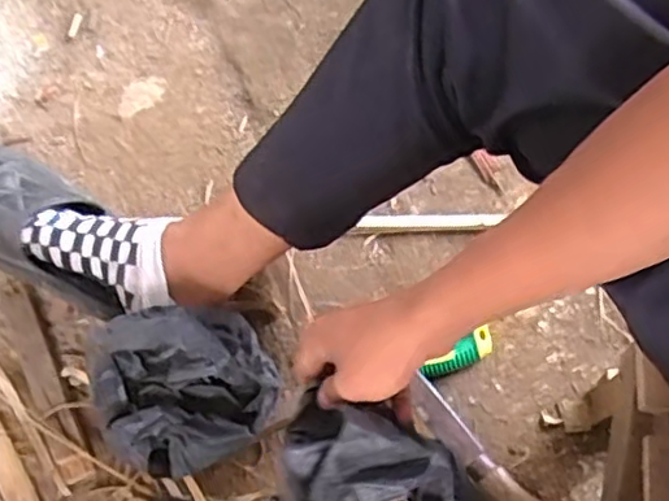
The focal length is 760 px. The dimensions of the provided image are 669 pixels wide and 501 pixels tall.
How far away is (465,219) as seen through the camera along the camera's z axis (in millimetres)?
851

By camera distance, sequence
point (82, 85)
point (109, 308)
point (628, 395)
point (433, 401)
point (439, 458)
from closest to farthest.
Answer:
point (439, 458), point (628, 395), point (433, 401), point (109, 308), point (82, 85)

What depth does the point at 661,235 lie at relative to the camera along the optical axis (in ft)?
1.36

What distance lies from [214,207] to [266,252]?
0.06 meters

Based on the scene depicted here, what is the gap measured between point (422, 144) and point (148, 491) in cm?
43.4

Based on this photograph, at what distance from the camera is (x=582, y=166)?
0.43 metres

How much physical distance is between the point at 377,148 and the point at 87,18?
0.58 m

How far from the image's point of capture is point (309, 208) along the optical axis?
652mm

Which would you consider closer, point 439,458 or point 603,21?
point 603,21

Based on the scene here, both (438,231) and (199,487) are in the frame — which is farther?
(438,231)

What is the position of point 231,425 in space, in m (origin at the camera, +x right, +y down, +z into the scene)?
(-0.091, 0.162, 0.699)

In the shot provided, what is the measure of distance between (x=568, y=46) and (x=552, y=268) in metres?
0.15

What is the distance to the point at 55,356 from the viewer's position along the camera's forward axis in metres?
0.86

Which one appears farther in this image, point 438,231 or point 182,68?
point 182,68

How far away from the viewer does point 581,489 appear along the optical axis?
0.72 m

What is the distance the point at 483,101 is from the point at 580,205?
130mm

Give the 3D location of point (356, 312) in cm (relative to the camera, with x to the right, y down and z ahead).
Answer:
(1.7, 4.3, 51.5)

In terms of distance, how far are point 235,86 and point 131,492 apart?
19.16 inches

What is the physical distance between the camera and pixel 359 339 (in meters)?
0.49

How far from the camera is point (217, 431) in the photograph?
0.70 m

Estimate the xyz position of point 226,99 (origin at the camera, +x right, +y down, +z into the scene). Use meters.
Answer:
(-0.125, -0.180, 0.973)

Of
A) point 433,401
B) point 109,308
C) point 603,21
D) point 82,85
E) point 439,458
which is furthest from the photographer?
point 82,85

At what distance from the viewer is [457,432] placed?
736 millimetres
